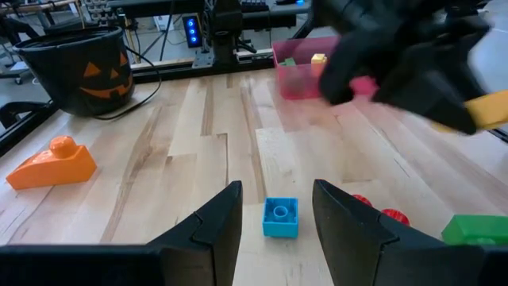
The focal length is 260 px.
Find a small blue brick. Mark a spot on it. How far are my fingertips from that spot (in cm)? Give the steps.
Where the fingertips would meet: pixel (280, 190), depth ≈ 11.0 cm
Small blue brick: pixel (281, 206), depth ≈ 24.5 cm
Ahead = object depth − fingertip depth = 24.5 − 11.0 = 13.5 cm
Right of the fingertips ≈ 1.4 cm
Down from the fingertips ≈ 3.9 cm
Distance = √(ahead² + right² + down²) = √(13.5² + 1.4² + 3.9²) = 14.1 cm
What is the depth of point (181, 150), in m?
0.38
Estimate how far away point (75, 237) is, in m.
0.26
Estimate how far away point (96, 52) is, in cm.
43.3
